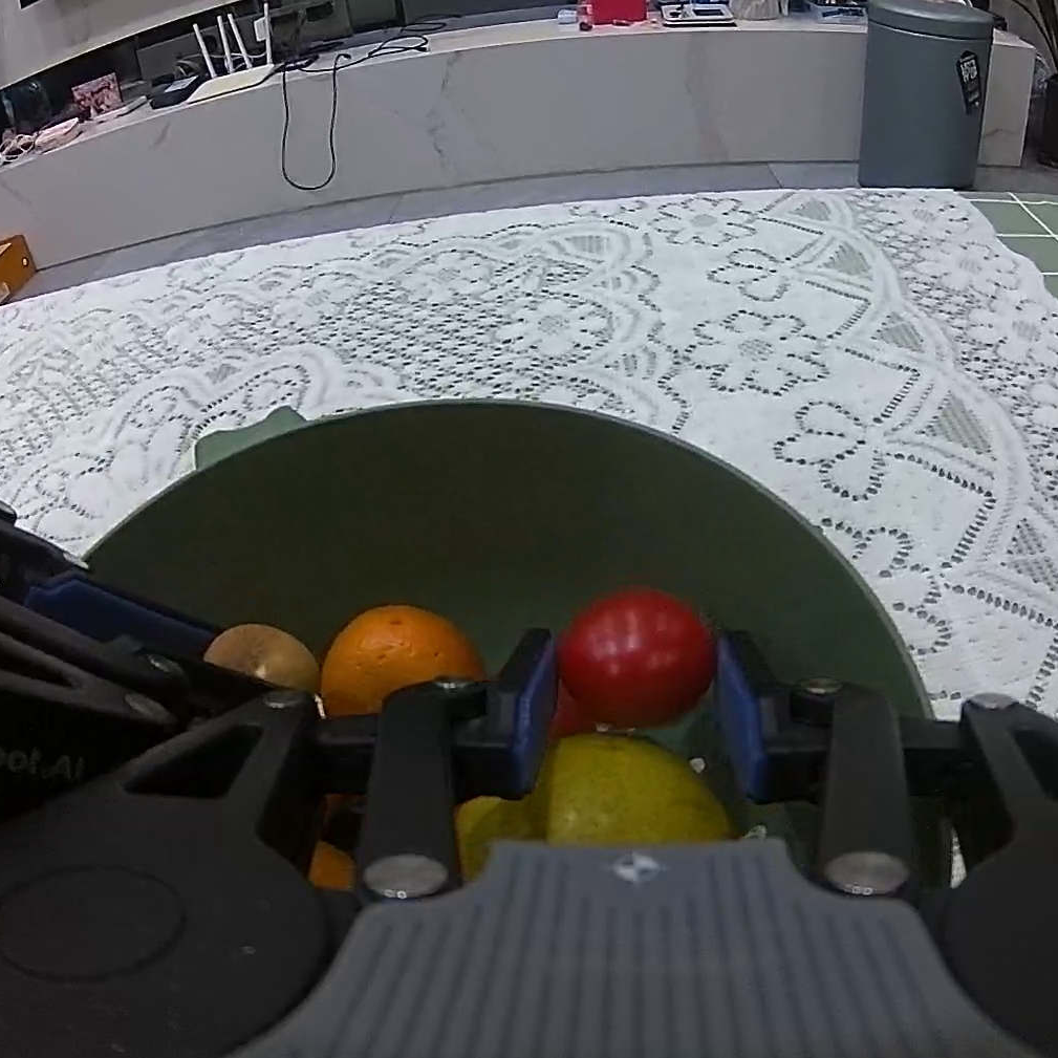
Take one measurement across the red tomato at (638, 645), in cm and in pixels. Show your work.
Actual span ≈ 2.6 cm
Opposite edges: (638, 589), (638, 728)
Span in the image = 728 - 589 = 139 px
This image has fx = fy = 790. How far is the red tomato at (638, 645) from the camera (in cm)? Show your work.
Depth = focal length × actual span / span in the image = 790 × 2.6 / 139 = 14.8 cm
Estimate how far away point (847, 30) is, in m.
1.401
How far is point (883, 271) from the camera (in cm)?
39.7
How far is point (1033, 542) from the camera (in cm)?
25.1
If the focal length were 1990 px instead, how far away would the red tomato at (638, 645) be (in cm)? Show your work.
Depth = focal length × actual span / span in the image = 1990 × 2.6 / 139 = 37.2 cm
